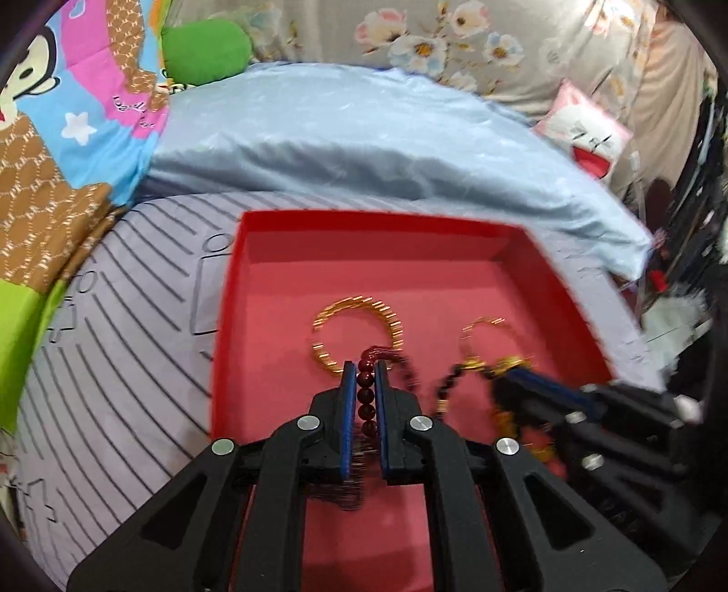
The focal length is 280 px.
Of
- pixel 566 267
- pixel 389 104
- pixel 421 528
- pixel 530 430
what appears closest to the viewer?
pixel 421 528

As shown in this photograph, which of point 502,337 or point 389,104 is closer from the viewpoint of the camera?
point 502,337

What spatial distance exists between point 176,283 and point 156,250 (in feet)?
0.178

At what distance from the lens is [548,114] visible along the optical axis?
752mm

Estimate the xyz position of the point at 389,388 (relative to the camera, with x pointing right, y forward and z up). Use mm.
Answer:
(9, 98, -34)

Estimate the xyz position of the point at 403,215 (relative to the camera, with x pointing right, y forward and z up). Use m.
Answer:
(0.029, 0.197, 0.059)

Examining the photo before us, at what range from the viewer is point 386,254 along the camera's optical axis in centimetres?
22.1

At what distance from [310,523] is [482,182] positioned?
0.412 metres

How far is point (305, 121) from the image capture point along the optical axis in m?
0.336

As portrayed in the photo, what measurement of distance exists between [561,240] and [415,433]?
15.49 inches

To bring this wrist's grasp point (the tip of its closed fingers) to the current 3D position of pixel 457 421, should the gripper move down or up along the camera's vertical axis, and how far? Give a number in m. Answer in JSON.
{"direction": "down", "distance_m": 0.042}

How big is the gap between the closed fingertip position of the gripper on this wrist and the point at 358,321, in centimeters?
5.9

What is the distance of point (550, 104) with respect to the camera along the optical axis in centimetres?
76.8

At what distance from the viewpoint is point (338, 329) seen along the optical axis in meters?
0.180

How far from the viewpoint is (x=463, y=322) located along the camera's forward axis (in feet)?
0.663

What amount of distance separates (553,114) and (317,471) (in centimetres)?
124.8

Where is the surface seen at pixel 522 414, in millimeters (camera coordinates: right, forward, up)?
(72, 106, -54)

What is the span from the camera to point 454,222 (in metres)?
0.209

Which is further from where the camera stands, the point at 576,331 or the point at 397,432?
the point at 576,331

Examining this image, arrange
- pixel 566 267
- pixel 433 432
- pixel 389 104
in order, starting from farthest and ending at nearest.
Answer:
pixel 389 104 → pixel 566 267 → pixel 433 432

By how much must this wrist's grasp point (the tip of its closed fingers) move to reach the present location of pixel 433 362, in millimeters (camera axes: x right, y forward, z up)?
(46, 46, -9)

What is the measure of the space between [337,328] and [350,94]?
0.574m

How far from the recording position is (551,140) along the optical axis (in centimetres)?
75.6

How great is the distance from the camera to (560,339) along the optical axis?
183 mm

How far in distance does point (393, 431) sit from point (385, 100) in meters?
0.643

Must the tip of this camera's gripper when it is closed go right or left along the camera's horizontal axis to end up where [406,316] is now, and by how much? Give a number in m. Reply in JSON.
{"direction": "right", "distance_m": 0.030}

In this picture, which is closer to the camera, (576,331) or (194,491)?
(194,491)
